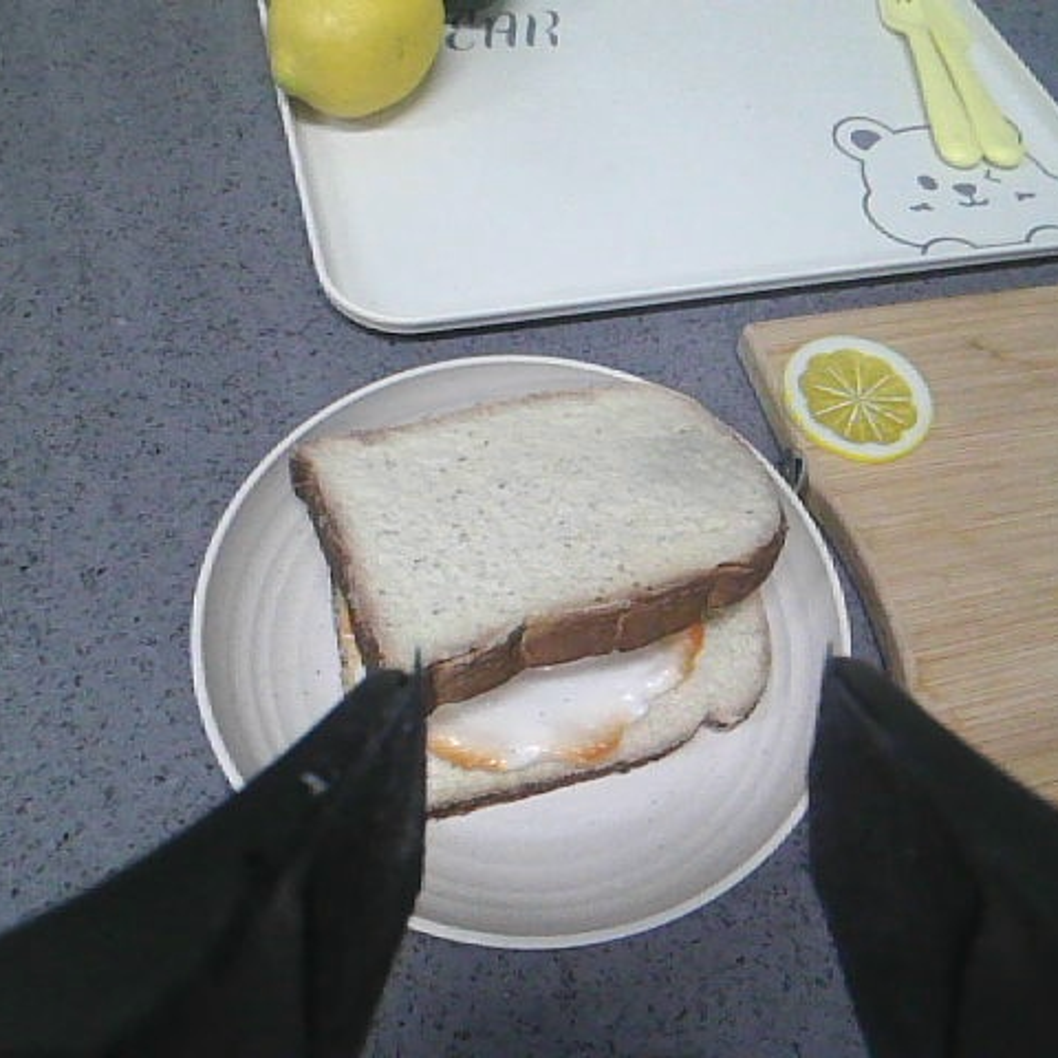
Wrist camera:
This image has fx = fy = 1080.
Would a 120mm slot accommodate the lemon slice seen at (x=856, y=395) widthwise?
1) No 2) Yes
2)
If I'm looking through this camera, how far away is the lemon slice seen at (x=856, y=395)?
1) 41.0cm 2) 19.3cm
1)
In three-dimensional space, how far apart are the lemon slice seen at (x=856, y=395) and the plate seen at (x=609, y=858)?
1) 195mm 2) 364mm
1)
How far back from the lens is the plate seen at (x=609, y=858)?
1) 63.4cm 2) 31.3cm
2)
